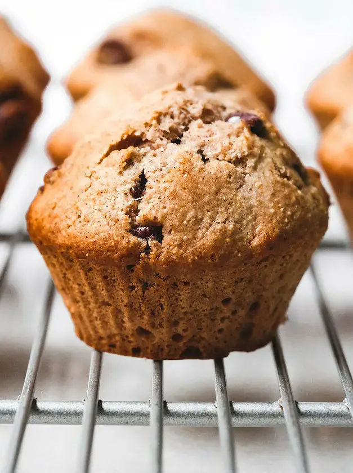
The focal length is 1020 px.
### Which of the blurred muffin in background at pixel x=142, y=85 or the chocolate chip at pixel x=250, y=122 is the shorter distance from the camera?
Pretty sure it's the chocolate chip.

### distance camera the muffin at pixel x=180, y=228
227 mm or so.

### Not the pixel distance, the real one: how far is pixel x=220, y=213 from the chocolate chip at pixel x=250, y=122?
Roughly 28 mm in a straight line.

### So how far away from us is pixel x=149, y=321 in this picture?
It's roughly 242 mm from the lens.

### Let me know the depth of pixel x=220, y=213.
229 mm from the camera.

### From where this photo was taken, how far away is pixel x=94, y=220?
231 mm.

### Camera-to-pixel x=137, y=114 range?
Pixel x=137, y=114 sits about 246 mm away.

